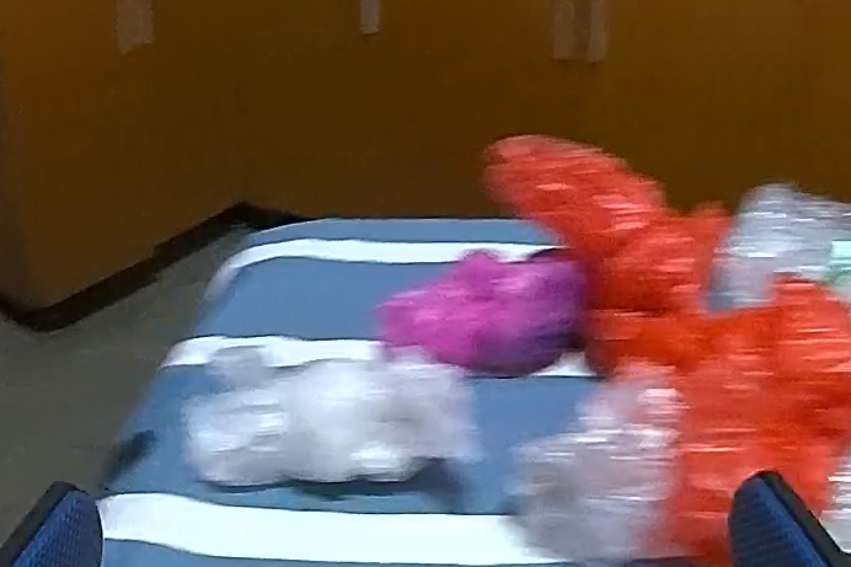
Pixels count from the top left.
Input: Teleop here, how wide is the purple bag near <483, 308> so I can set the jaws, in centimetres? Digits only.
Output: 6.8
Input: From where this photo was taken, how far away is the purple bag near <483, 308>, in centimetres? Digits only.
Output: 39.2
